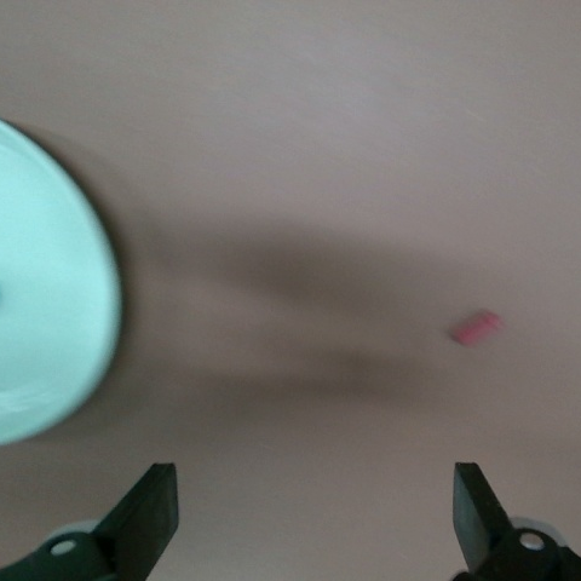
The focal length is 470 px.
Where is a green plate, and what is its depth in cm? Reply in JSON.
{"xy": [34, 354], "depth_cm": 28.1}
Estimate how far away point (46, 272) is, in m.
0.271
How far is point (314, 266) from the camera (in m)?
0.284
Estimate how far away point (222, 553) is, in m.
0.335
